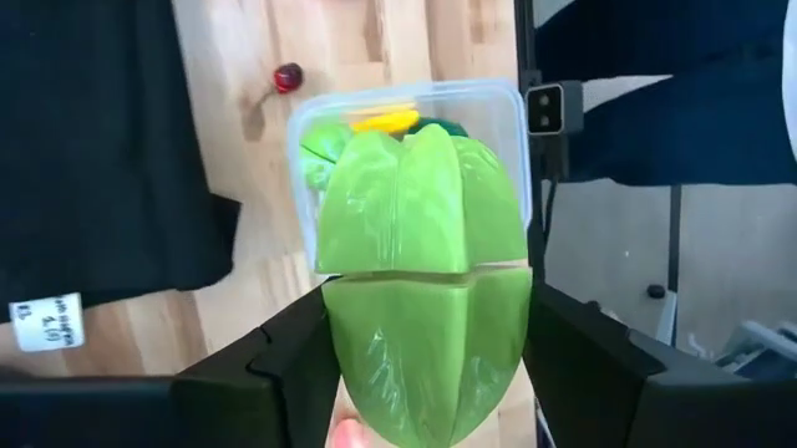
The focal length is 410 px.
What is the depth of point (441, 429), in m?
0.09
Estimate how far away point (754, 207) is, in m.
1.98
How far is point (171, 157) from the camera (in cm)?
27.2
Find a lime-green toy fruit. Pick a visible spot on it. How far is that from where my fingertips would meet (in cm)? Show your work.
Where the fingertips would meet: pixel (438, 297), depth ≈ 11.0 cm
Lime-green toy fruit: pixel (430, 335), depth ≈ 8.3 cm
Forward = object depth - fingertip depth = 8.3 - 11.0 = -2.7 cm
Right of the fingertips ≈ -0.4 cm
Down from the fingertips ≈ 0.3 cm
Distance = sqrt(forward^2 + right^2 + down^2) = sqrt((-2.7)^2 + (-0.4)^2 + 0.3^2) = 2.7 cm
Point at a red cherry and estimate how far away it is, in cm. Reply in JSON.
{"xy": [289, 75], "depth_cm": 29.3}
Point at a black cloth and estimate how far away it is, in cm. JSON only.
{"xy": [117, 228], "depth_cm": 27.2}
